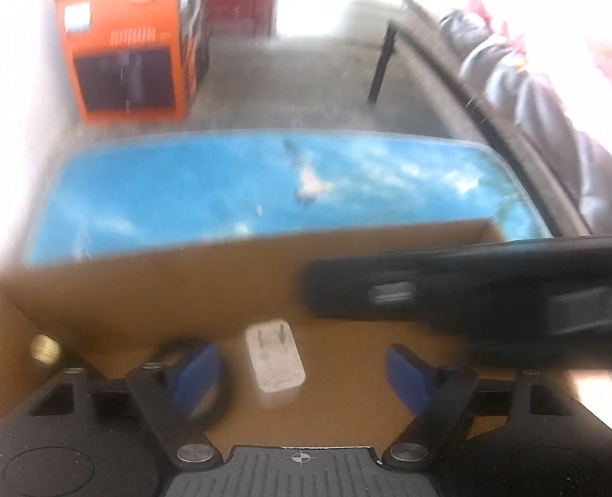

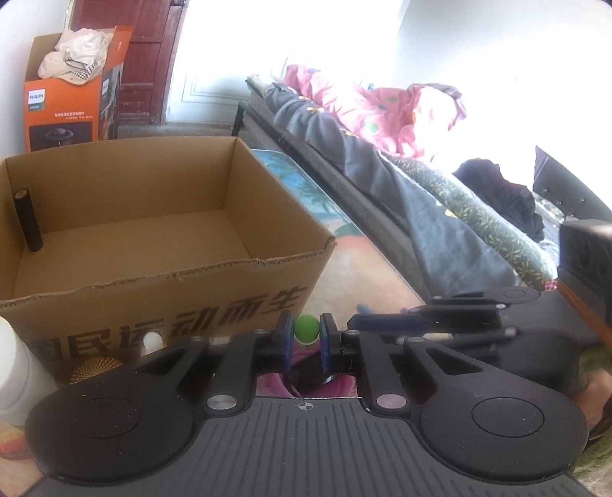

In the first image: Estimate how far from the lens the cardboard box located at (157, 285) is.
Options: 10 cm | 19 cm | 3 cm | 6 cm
19 cm
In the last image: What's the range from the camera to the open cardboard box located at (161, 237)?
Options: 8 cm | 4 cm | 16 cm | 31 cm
31 cm
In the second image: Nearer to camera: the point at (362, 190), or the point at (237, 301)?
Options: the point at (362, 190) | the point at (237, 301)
the point at (237, 301)
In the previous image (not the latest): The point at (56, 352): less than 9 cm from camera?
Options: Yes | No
No
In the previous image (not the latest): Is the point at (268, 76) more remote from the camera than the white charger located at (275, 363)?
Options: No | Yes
Yes
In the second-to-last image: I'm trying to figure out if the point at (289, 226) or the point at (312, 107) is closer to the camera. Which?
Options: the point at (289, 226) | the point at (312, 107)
the point at (289, 226)
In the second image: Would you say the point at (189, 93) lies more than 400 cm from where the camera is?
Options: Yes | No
No
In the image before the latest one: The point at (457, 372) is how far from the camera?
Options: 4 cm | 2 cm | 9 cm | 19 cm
9 cm
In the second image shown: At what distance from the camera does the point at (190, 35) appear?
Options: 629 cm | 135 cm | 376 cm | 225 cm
135 cm
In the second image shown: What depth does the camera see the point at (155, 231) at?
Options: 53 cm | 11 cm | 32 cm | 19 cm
32 cm
